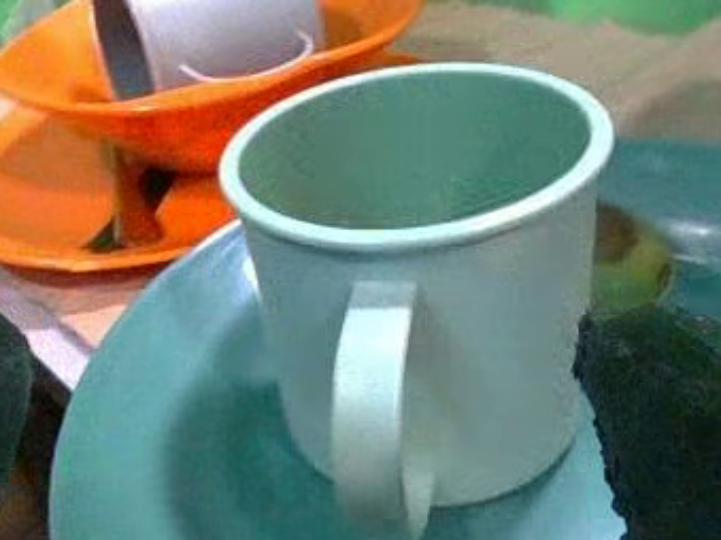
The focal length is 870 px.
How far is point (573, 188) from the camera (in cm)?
16.1
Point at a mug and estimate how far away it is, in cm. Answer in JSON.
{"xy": [420, 292], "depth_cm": 15.7}
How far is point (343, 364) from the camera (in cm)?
15.3
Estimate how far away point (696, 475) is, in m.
0.076
